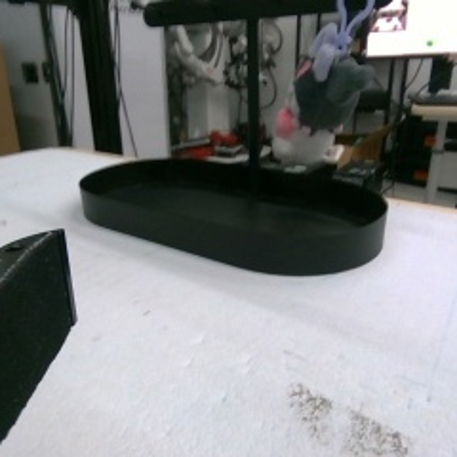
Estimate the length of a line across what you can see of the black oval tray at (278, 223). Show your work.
True span ≈ 25.5 cm
Edge pixels: (81, 194), (382, 238)
Span in pixels = √((382 − 81)² + (238 − 194)²) = 304 px
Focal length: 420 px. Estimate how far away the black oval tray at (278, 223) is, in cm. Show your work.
Depth = focal length × true span / span in pixels = 420 × 25.5 / 304 = 35.2 cm
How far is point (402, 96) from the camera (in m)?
2.847
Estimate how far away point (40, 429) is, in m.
0.165
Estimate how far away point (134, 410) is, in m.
0.174
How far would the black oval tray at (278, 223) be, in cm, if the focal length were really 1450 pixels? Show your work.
Depth = focal length × true span / span in pixels = 1450 × 25.5 / 304 = 121.6 cm
